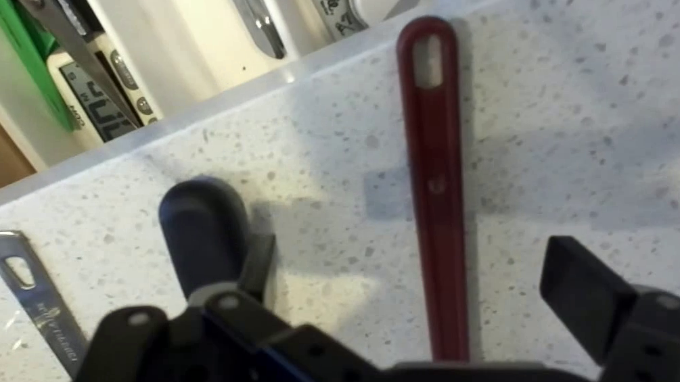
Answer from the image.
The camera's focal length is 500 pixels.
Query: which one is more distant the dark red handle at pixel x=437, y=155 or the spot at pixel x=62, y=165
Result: The spot at pixel x=62, y=165
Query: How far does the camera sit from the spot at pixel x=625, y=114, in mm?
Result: About 179 millimeters
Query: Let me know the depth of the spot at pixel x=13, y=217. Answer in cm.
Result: About 20.5 centimeters
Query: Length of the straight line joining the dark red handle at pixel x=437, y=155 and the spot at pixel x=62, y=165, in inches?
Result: About 6.6 inches
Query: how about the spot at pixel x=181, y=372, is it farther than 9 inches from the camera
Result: Nope
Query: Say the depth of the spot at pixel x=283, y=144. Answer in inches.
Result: About 7.3 inches
